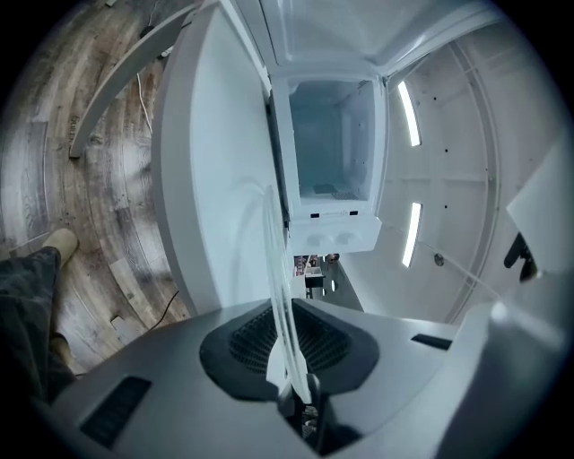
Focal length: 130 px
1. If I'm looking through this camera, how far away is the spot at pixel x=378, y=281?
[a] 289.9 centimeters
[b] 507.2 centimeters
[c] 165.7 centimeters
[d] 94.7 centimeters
[a]
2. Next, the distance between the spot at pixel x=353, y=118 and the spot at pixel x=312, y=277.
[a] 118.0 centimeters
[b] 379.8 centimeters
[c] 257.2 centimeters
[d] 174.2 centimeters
[c]
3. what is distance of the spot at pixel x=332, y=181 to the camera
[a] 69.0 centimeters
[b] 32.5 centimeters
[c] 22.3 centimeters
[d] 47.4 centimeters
[d]
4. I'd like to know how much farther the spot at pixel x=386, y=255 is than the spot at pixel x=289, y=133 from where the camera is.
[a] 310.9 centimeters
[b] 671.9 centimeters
[a]
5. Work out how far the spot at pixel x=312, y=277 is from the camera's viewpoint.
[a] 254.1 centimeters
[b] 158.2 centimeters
[a]
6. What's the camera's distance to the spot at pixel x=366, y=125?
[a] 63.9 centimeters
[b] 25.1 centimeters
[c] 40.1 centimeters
[b]
